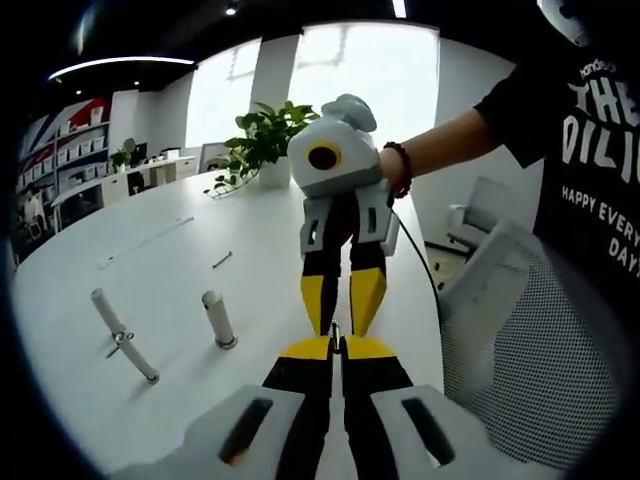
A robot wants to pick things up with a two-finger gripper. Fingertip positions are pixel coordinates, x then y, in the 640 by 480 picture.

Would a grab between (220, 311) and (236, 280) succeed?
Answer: No

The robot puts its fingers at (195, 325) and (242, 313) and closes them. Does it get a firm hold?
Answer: Yes

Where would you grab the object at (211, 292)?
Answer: [[202, 306], [237, 334]]

